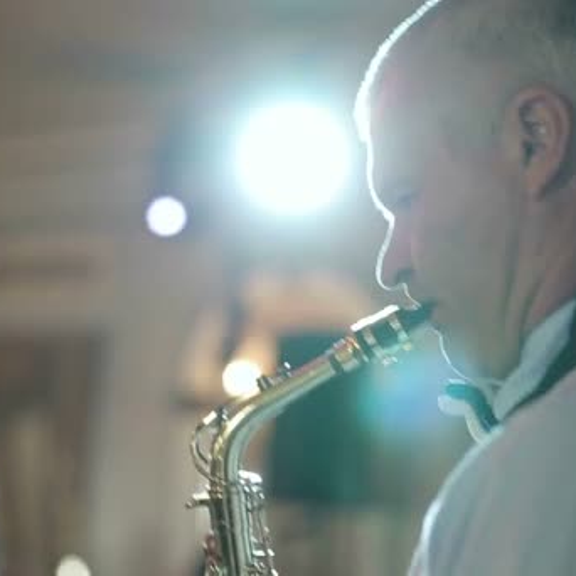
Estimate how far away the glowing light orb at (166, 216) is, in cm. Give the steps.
Edge pixels: (144, 216), (187, 216)
Real size ~ 16.7 cm
Apparent size = 187 - 144 = 43 px
Focal length ~ 1340 px
Depth = focal length * real size / apparent size = 1340 * 16.7 / 43 = 520.4 cm
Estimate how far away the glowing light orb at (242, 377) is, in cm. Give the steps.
Edge pixels: (221, 374), (261, 374)
Real size ~ 17.8 cm
Apparent size = 261 - 221 = 40 px
Depth = focal length * real size / apparent size = 1340 * 17.8 / 40 = 596.3 cm
